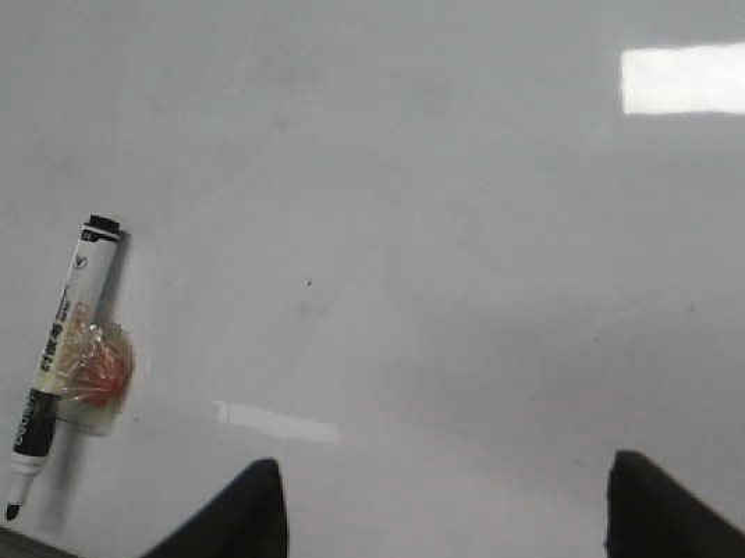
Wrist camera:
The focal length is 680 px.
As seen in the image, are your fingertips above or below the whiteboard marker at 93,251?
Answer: Below.
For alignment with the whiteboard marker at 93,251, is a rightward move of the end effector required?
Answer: No.
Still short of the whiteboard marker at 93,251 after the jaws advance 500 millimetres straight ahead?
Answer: No.
